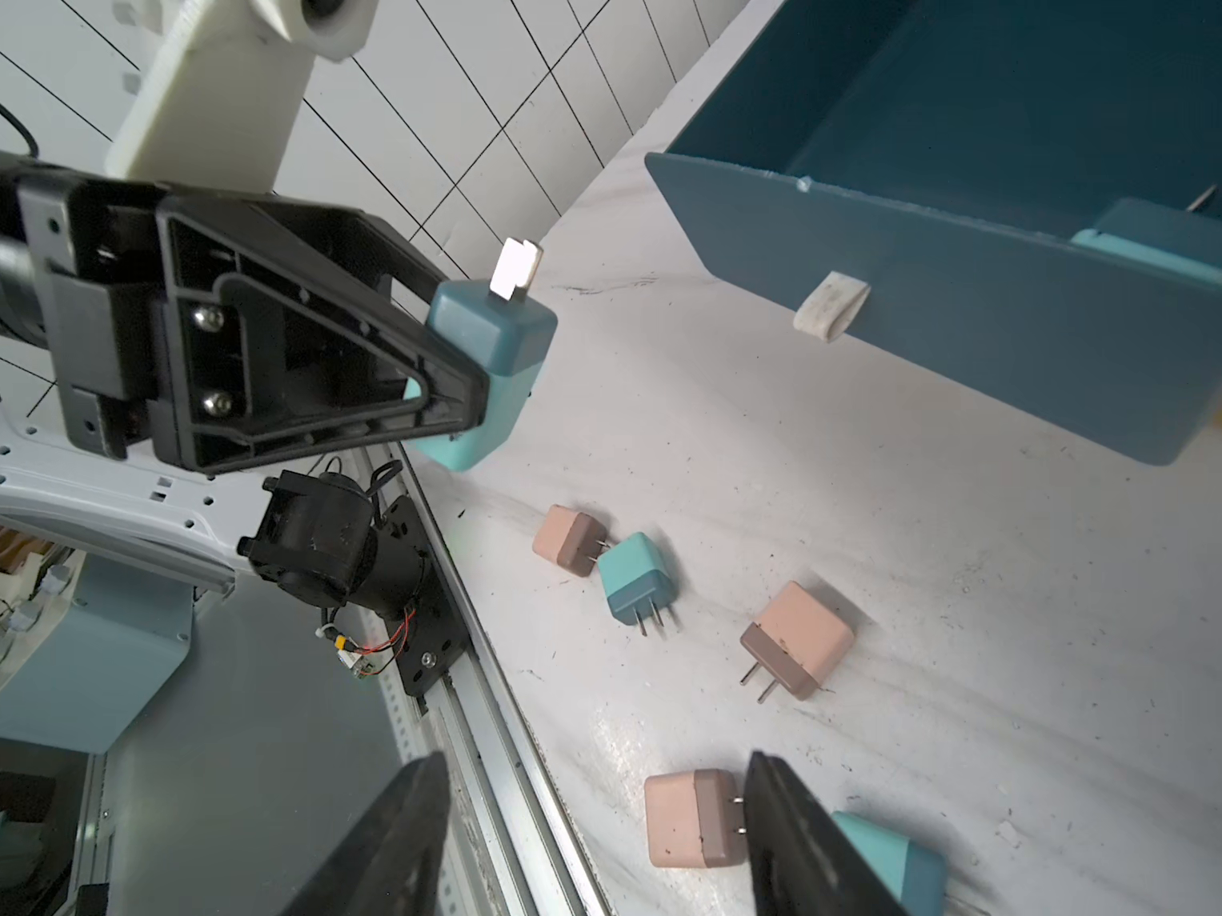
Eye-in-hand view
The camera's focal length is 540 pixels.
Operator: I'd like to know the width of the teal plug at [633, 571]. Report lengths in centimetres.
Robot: approximately 4.5 centimeters
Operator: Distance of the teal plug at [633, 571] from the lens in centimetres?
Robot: approximately 36.7 centimeters
